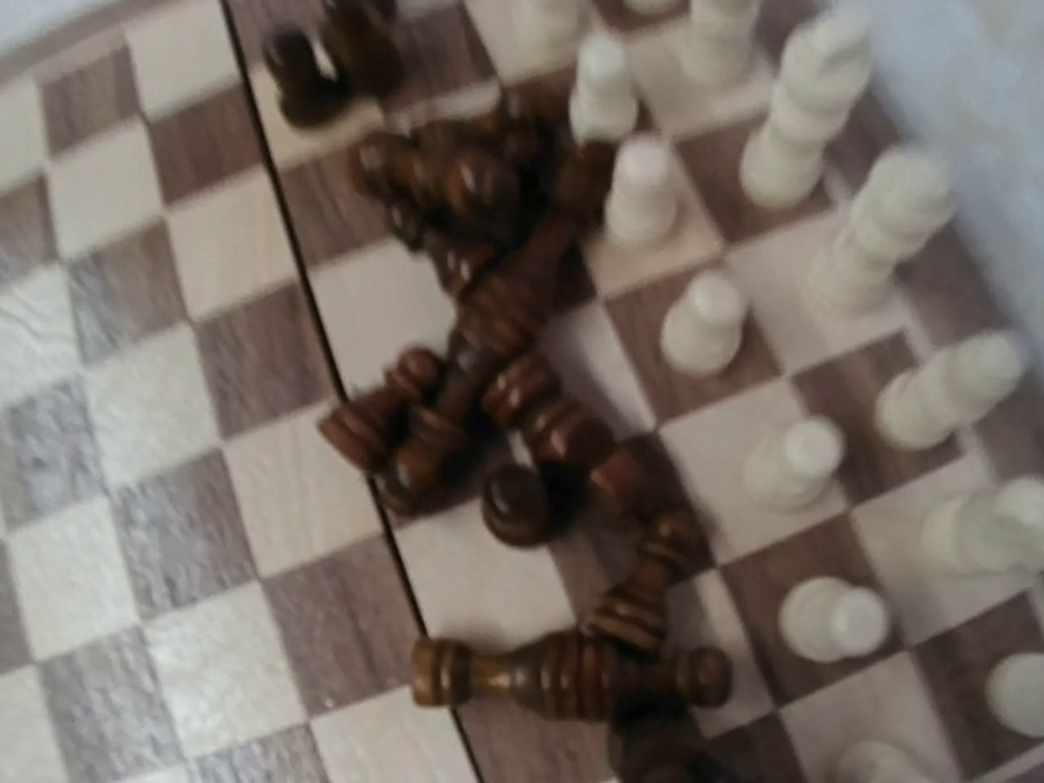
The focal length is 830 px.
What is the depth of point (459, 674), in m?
0.148
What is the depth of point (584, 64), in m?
0.166
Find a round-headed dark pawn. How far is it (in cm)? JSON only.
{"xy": [516, 509], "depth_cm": 14.1}
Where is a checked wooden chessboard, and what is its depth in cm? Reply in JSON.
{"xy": [237, 648], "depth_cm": 16.4}
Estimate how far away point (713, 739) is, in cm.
15.2
